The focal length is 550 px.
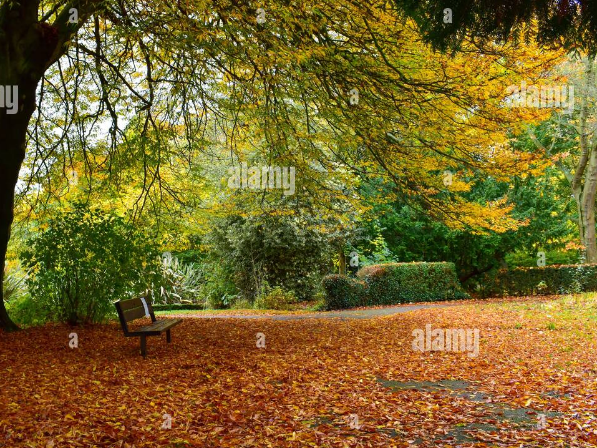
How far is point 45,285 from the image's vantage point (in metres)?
8.81

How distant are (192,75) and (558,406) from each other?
5.99m

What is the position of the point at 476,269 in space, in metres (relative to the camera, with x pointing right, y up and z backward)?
(7.55, -1.91, -23.91)

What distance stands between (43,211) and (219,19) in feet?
18.5

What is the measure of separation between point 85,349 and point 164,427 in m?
3.60

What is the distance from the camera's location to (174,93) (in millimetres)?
8515

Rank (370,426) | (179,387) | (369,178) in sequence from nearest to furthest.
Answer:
(370,426) → (179,387) → (369,178)

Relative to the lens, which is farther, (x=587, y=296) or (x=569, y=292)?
(x=569, y=292)

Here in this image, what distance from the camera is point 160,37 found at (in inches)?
258

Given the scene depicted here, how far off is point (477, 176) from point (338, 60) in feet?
40.7

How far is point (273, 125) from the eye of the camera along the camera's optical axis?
30.8ft

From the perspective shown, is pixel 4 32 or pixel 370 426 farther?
pixel 4 32

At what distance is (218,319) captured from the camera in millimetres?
12201

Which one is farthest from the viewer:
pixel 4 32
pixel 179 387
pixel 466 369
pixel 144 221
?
pixel 144 221

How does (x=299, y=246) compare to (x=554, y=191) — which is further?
(x=554, y=191)

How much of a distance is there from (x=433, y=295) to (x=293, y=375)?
14672 mm

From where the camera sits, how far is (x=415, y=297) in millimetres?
19151

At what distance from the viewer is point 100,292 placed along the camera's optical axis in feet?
30.2

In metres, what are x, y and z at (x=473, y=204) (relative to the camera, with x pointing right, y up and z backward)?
(3.36, 0.37, -10.83)

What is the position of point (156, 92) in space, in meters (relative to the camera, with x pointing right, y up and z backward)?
(-2.87, 2.66, -10.79)

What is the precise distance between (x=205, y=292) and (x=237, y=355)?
43.6ft

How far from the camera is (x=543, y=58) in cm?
823

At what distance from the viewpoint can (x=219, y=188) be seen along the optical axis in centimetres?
1655
